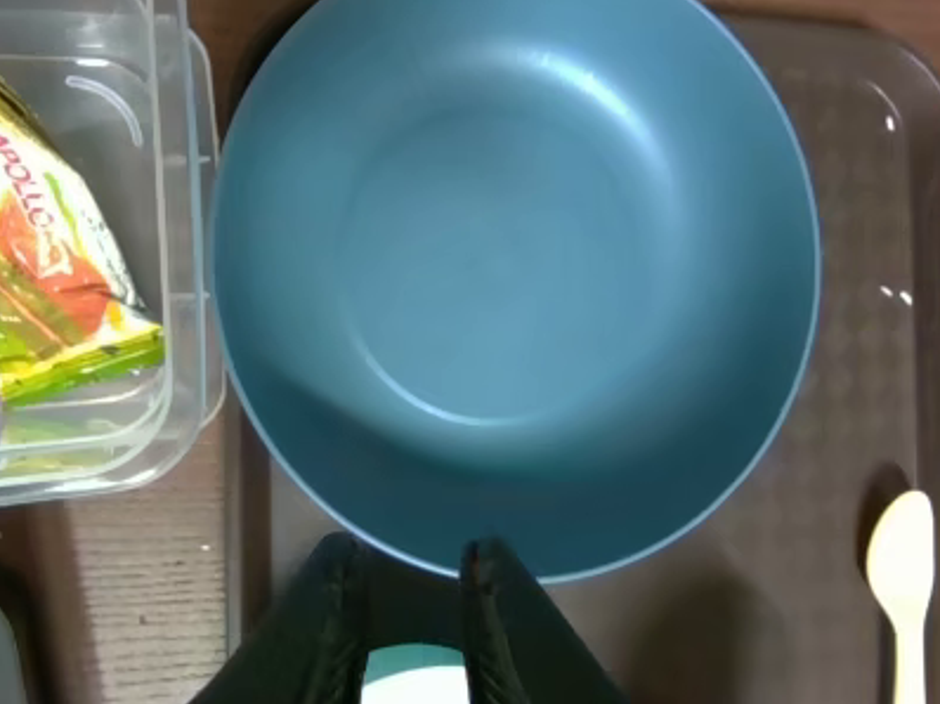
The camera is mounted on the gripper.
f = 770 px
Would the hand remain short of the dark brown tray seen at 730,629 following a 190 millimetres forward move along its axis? No.
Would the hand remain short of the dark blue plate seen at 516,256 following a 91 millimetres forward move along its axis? Yes.
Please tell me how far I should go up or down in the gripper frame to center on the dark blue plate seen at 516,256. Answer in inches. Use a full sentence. The TCP, moving up or down in the tool frame to center on the dark blue plate seen at 516,256, needs to go 1.5 inches down.
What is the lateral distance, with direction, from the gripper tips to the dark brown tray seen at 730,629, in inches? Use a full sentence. In the left-right direction, the dark brown tray seen at 730,629 is displaced from the claw by 5.1 inches to the right.
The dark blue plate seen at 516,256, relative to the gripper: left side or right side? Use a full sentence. Relative to my fingers, the dark blue plate seen at 516,256 is on my right.
